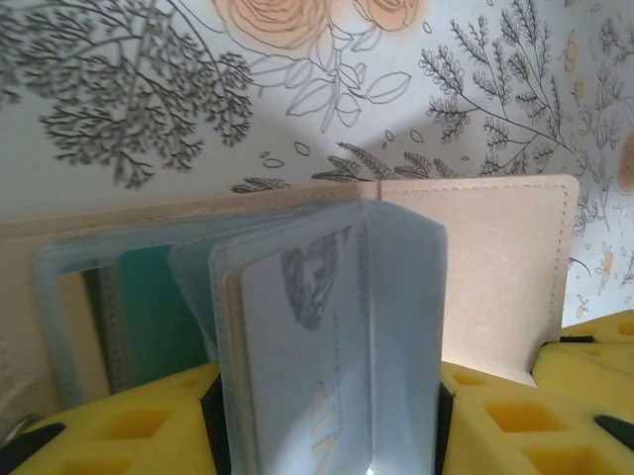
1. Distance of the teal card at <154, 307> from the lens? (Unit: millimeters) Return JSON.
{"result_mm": 87}
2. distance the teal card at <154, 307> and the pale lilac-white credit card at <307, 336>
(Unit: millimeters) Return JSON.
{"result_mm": 35}
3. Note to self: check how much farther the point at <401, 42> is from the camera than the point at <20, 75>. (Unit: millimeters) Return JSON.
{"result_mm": 51}
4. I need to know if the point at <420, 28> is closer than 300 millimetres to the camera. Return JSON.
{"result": true}
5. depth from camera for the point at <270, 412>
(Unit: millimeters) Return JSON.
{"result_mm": 81}
